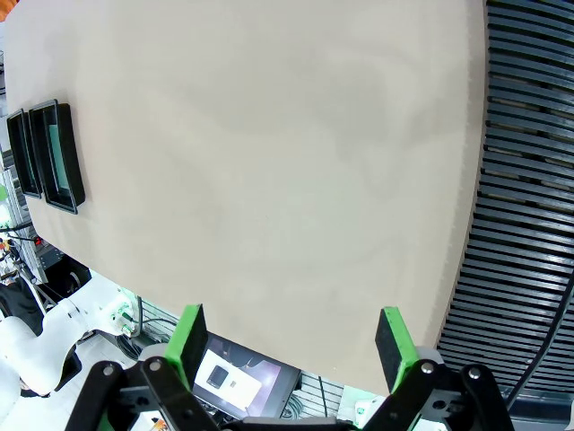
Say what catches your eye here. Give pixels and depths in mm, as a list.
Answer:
- long black ribbed rack (525, 180): 175 mm

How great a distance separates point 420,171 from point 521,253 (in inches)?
3.91

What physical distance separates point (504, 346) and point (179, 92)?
1.265 feet

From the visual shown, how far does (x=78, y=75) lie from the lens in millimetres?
358

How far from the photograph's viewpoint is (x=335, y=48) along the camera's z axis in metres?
0.213

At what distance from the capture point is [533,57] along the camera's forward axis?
0.457 feet

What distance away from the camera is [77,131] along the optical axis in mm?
406

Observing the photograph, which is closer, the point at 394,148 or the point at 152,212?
the point at 394,148

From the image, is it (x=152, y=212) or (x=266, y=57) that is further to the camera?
(x=152, y=212)

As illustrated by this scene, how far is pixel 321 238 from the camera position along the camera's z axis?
288 millimetres

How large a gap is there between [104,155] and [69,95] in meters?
0.128

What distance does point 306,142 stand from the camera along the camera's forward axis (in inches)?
10.11

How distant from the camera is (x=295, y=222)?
0.293m

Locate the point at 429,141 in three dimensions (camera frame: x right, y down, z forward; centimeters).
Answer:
(10.3, -5.9, 21.2)

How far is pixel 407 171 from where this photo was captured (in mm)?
228

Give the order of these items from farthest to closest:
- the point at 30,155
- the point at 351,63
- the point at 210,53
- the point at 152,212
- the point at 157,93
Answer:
the point at 30,155 > the point at 152,212 > the point at 157,93 > the point at 210,53 > the point at 351,63

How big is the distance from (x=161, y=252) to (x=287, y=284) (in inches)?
7.50

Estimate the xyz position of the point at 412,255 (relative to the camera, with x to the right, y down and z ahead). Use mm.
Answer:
(105, 26, 254)
